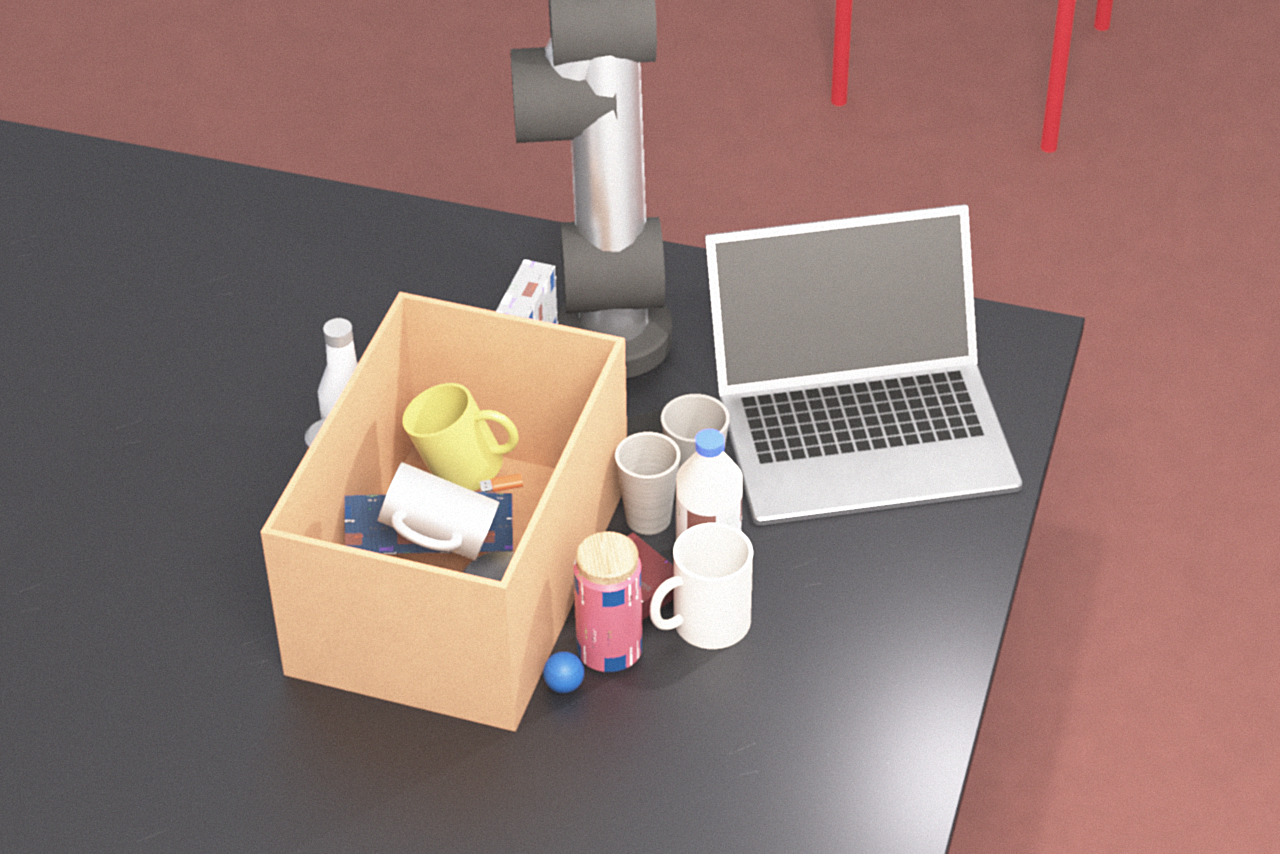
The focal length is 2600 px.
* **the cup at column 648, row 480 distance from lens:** 2.82 meters.
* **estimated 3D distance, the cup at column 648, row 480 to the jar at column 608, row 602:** 0.20 meters.
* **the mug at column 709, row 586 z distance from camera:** 2.70 meters.
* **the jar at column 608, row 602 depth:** 2.67 meters.
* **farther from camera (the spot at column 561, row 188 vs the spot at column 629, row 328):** The spot at column 561, row 188.
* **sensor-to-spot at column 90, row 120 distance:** 4.57 meters.
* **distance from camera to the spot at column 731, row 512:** 2.77 meters.
